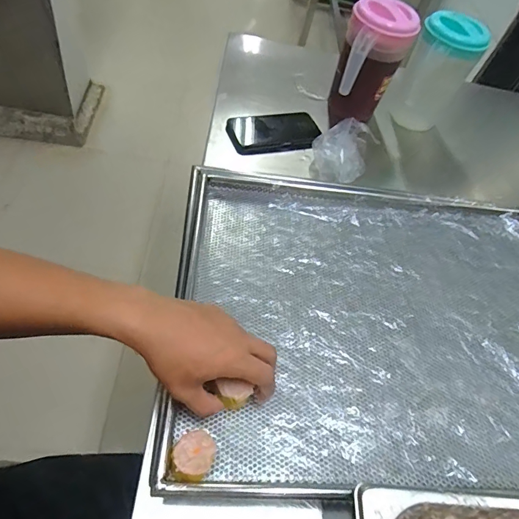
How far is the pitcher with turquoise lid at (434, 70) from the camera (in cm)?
72.6
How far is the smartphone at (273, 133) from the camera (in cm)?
70.0
